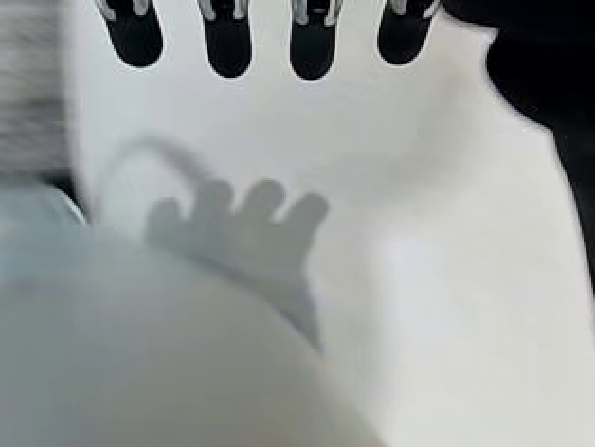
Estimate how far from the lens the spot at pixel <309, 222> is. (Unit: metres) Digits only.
0.24
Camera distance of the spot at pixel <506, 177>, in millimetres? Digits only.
264
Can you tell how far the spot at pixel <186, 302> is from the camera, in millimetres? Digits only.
233
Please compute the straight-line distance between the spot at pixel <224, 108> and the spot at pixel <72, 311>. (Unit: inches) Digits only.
4
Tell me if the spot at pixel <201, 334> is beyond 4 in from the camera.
yes
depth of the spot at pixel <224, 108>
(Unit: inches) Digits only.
9
